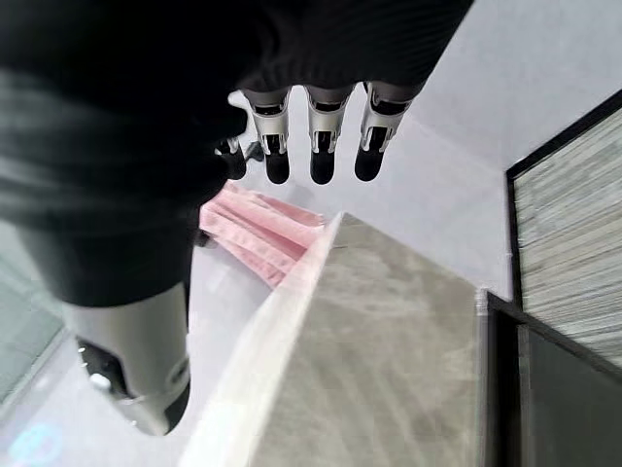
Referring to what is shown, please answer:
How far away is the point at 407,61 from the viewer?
0.086m

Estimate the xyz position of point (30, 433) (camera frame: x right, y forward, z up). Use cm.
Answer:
(-44.6, 50.8, -31.4)

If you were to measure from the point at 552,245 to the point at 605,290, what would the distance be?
24.2 cm

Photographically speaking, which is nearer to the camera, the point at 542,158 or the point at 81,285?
the point at 81,285

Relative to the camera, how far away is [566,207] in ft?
3.294

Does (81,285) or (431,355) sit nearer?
(81,285)

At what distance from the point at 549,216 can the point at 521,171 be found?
27.3 cm

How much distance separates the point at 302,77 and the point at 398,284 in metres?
0.245

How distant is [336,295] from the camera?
0.275 meters

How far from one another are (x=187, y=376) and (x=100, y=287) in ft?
0.186

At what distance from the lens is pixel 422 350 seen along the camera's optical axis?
27.2 centimetres

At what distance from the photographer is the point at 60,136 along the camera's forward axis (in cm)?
4.6

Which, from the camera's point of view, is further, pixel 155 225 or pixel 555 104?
pixel 555 104

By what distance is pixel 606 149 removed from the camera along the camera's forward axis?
94.6 cm

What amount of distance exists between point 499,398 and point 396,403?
0.336 ft

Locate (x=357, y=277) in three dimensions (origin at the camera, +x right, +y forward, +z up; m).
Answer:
(0.058, 0.289, -0.029)

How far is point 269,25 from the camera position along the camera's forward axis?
66 millimetres

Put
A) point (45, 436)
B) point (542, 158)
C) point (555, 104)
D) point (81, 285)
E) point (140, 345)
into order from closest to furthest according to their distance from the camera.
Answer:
point (81, 285)
point (140, 345)
point (45, 436)
point (555, 104)
point (542, 158)

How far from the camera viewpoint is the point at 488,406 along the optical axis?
26.4 centimetres

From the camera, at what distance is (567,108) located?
3.282 ft

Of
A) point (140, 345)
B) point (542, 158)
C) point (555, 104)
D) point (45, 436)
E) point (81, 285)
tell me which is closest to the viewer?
point (81, 285)

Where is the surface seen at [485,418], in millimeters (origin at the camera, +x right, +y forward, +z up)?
(159, 258, -145)

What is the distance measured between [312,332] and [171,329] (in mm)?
179
